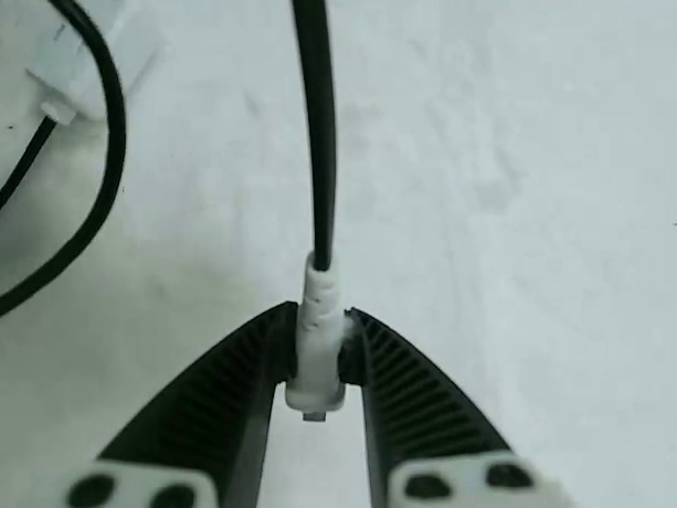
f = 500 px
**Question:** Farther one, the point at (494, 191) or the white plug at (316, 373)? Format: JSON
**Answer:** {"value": "point at (494, 191)"}

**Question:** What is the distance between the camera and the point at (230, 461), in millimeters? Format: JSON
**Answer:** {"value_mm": 82}

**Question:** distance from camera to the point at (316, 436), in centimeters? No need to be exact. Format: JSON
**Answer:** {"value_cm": 19}

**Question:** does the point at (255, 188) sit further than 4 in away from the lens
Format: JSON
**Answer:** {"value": true}

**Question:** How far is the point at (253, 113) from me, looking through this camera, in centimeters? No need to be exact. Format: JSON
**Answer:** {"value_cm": 20}

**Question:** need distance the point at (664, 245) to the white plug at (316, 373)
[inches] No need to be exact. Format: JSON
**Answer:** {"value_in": 6}

